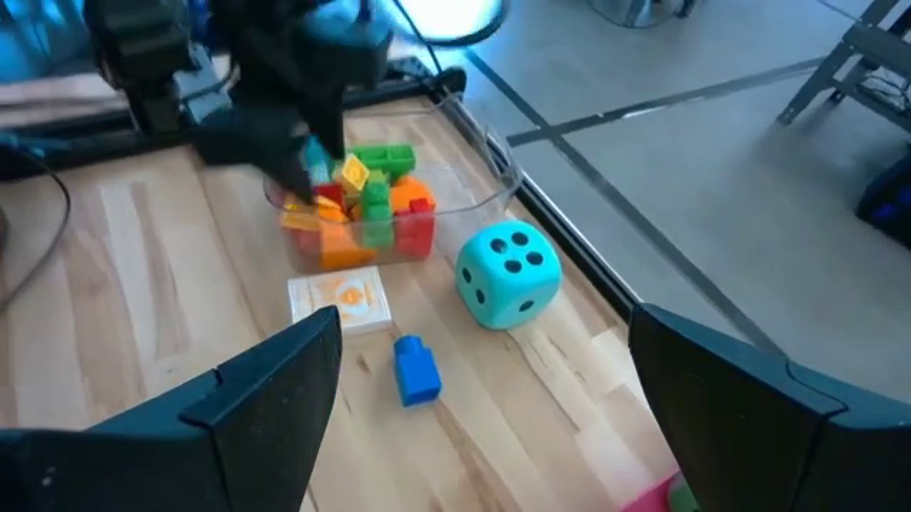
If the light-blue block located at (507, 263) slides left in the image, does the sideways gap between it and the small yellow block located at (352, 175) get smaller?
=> yes
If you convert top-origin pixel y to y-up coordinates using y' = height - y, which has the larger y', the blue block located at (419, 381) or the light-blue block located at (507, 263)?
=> the light-blue block
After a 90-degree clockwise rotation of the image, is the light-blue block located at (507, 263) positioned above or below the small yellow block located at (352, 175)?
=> below
